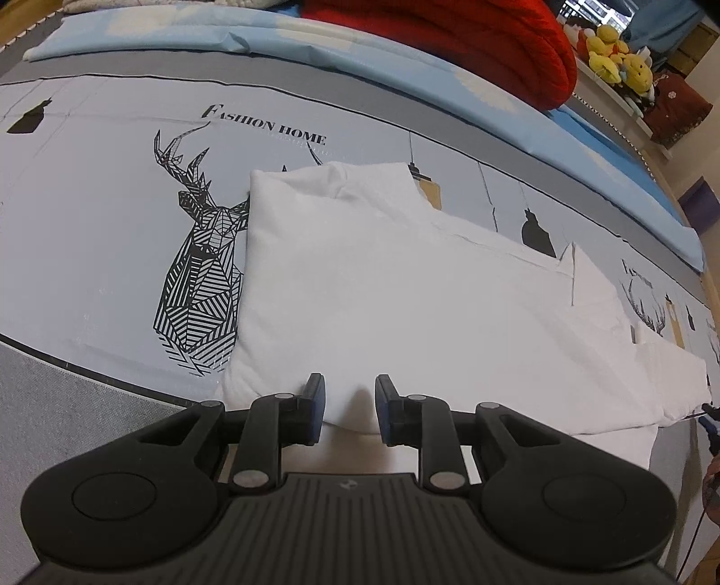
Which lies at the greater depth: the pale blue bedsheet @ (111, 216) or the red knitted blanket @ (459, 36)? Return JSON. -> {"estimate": "red knitted blanket"}
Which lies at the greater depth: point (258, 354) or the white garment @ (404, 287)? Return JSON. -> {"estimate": "white garment @ (404, 287)"}
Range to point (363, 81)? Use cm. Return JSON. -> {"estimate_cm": 37.7}
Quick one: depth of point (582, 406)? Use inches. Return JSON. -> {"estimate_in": 10.1}
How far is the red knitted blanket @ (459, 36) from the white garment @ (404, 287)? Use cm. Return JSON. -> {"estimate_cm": 52.5}
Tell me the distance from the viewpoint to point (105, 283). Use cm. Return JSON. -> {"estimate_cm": 17.8}
